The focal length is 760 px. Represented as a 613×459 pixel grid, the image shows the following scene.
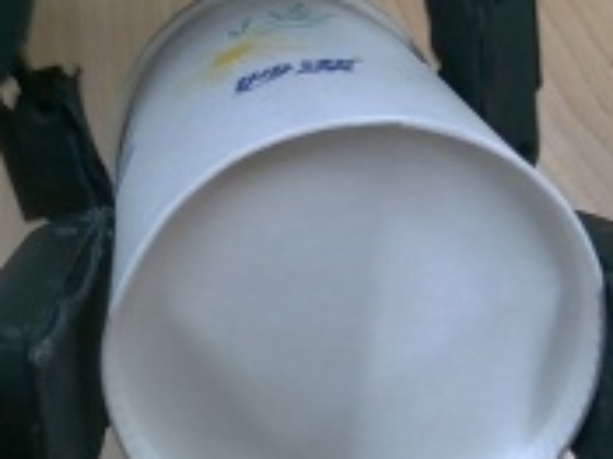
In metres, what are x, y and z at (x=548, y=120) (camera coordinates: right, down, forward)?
(0.075, -0.034, 0.240)

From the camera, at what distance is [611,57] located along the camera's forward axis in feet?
0.826

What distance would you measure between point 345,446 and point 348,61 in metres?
0.043

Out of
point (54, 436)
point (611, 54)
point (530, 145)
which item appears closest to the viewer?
point (54, 436)

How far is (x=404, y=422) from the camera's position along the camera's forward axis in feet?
0.277

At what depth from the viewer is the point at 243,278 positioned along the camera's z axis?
78 mm

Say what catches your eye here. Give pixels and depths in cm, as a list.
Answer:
- cup (348, 366): 8.2 cm

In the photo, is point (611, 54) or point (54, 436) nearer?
point (54, 436)

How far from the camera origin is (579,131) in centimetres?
23.7

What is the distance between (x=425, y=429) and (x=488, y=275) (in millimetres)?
19

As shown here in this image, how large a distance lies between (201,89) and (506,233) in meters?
0.038

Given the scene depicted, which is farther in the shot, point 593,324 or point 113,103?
point 113,103

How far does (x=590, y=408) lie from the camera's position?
8.7 centimetres

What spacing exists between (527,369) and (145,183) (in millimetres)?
46

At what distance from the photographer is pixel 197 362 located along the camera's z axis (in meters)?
0.080

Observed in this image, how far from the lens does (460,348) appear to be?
0.083 meters

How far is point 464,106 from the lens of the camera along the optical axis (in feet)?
0.272

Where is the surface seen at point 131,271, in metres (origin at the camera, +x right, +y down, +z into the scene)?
(-0.017, 0.004, 0.073)
